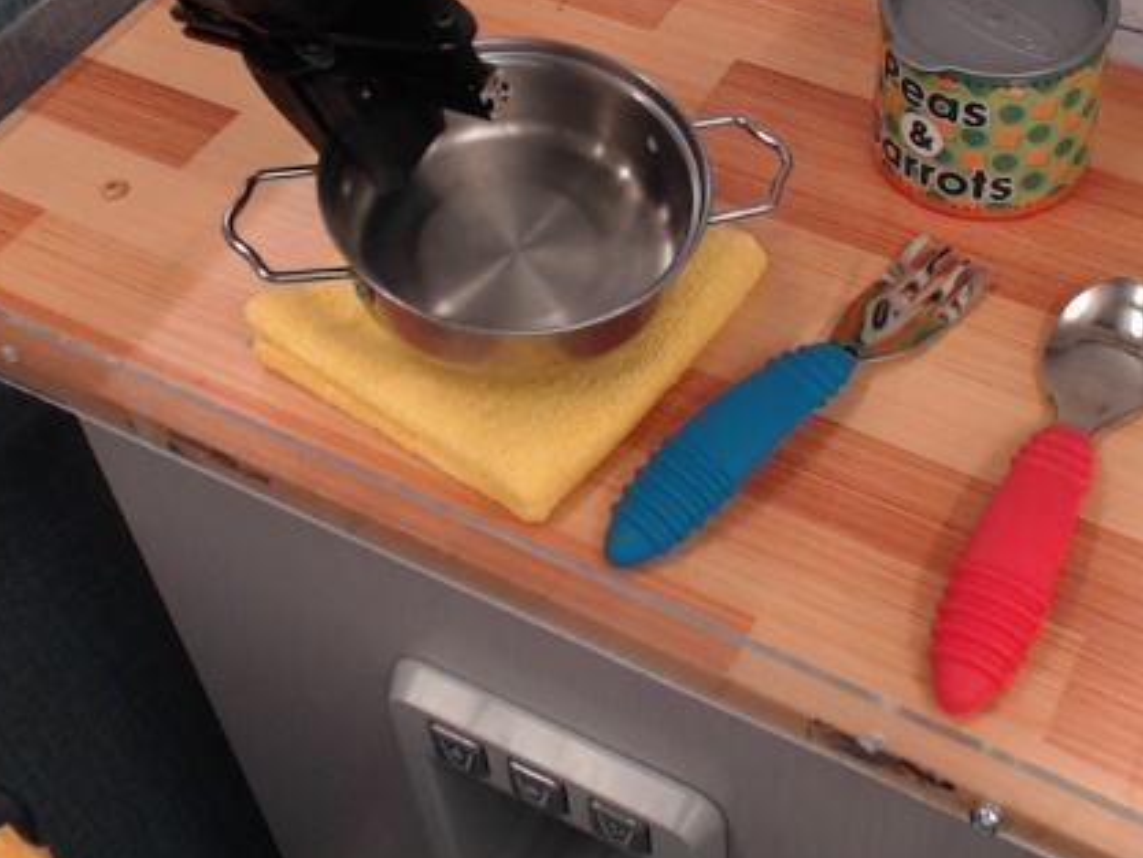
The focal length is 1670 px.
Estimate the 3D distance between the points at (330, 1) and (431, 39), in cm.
3.1
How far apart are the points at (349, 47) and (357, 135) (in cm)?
2.8
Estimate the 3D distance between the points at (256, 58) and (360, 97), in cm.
3.2
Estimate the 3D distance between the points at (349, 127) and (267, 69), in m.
0.025
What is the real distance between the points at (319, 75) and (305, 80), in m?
0.017
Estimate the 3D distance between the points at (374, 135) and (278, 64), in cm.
3.0
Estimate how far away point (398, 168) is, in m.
0.438
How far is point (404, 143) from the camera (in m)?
0.444
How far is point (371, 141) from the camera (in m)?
0.427
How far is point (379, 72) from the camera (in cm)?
41.2
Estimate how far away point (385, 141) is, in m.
0.425
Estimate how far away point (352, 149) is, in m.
0.453
